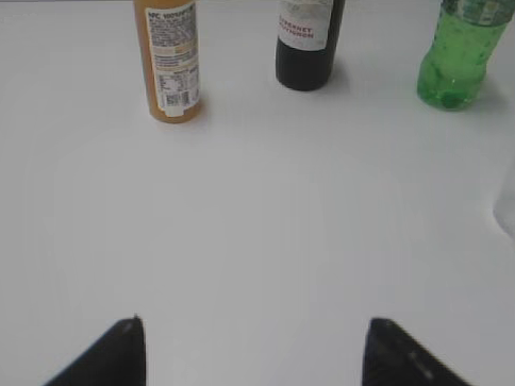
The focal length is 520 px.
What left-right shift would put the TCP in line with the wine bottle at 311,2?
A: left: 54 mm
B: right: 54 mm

B

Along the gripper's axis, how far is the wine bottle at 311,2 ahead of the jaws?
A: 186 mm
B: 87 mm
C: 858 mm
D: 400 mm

D

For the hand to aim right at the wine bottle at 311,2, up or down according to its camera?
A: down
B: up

B

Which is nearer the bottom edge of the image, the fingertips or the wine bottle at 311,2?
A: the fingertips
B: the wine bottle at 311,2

A

